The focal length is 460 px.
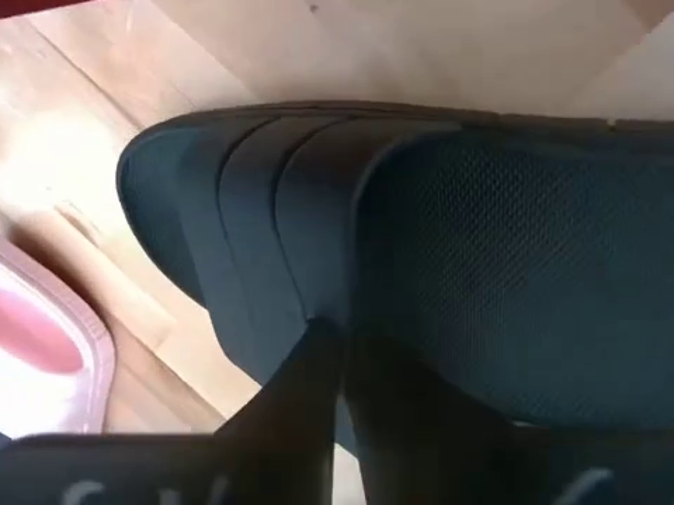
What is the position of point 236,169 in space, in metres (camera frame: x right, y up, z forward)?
(-0.030, 0.024, 0.132)

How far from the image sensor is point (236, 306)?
0.158 metres

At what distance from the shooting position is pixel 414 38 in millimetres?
122

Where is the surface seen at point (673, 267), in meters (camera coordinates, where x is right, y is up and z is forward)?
(0.081, -0.004, 0.116)

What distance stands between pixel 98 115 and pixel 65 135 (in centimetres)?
2.9

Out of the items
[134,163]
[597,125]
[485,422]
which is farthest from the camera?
[134,163]

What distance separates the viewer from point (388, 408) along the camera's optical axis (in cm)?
7.1

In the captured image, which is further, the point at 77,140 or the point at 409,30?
the point at 77,140

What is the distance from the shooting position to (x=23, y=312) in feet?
0.838

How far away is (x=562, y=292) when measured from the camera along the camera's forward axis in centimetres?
12.8

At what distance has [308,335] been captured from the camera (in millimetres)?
93

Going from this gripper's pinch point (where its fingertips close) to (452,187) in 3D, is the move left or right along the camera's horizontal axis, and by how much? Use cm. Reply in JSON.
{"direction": "right", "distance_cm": 2.9}

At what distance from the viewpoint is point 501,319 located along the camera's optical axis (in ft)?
0.451

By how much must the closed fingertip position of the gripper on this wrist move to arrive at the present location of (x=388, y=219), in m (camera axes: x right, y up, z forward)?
(0.013, 0.029, 0.024)

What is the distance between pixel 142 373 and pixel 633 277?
10.76 inches

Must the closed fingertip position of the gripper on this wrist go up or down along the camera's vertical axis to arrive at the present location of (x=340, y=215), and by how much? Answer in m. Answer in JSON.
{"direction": "up", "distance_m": 0.028}

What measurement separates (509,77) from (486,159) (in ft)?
0.070

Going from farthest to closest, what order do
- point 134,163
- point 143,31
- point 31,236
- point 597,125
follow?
point 31,236 > point 134,163 > point 143,31 > point 597,125

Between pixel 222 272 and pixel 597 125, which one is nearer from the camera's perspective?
pixel 597 125

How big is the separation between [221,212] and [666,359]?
0.434 feet

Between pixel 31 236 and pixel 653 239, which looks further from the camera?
pixel 31 236

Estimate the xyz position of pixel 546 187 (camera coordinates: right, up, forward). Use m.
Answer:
(0.051, 0.016, 0.116)

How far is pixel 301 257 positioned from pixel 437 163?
4.4 centimetres

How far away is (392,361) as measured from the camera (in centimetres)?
8.2

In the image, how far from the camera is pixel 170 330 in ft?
0.808

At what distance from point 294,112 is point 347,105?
0.016m

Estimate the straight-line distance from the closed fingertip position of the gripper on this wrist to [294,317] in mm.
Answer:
29
